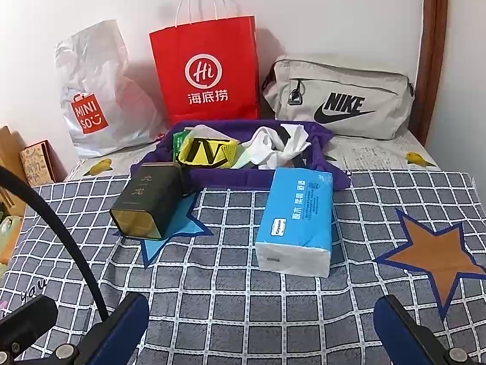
Question: To push the beige Nike bag near (354, 98) off the nearer of the photo's left and right edges, which side of it do I poke, left or right?
Answer: Left

Question: Cropping away the half of the image with the beige Nike bag near (354, 98), which half would be kept, left or right?
Answer: Left

